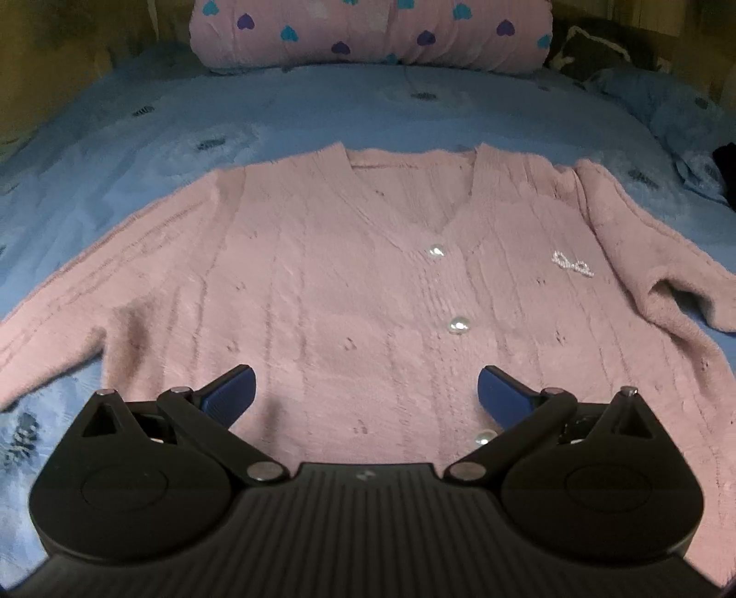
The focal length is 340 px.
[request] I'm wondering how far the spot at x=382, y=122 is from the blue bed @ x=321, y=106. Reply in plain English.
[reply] The segment joining the blue bed @ x=321, y=106 and the spot at x=382, y=122 has a length of 11.6 cm.
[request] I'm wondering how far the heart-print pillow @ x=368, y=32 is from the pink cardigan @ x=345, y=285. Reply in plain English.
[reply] The segment joining the pink cardigan @ x=345, y=285 and the heart-print pillow @ x=368, y=32 has a length of 65.8 cm.
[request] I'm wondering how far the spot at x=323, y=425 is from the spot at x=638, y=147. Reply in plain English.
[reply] The segment joining the spot at x=638, y=147 and the spot at x=323, y=425 has a length of 65.7 cm.
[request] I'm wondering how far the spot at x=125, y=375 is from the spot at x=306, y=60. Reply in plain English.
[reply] The segment joining the spot at x=306, y=60 and the spot at x=125, y=375 has a length of 76.2 cm.
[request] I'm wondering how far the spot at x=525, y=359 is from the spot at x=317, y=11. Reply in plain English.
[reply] The segment joining the spot at x=317, y=11 and the spot at x=525, y=359 has a length of 75.4 cm.
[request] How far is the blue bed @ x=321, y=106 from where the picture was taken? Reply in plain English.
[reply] The blue bed @ x=321, y=106 sits 46.9 cm from the camera.
